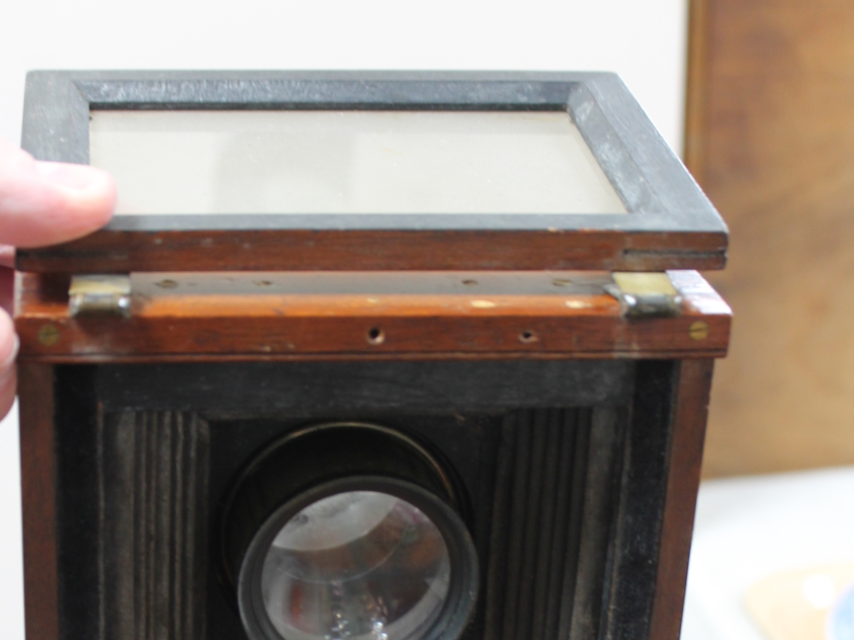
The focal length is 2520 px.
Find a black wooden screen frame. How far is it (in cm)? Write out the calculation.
Position in the image: (553, 235)
Edge pixels: (24, 143), (711, 204)
Size in pixels = √((711 - 24)² + (204 - 143)²) = 690 px
Actual size ≈ 15.4 cm
Distance = focal length × actual size / size in pixels = 2520 × 15.4 / 690 = 56.2 cm
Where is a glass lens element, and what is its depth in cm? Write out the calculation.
Position in the image: (355, 578)
Edge pixels: (265, 609), (445, 546)
Size in pixels = √((445 - 265)² + (609 - 546)²) = 191 px
Actual size ≈ 4.4 cm
Distance = focal length × actual size / size in pixels = 2520 × 4.4 / 191 = 58.1 cm
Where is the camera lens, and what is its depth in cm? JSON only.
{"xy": [348, 557], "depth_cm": 59.3}
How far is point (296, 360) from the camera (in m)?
0.54
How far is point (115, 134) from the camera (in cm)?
57.6
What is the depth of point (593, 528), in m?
0.57
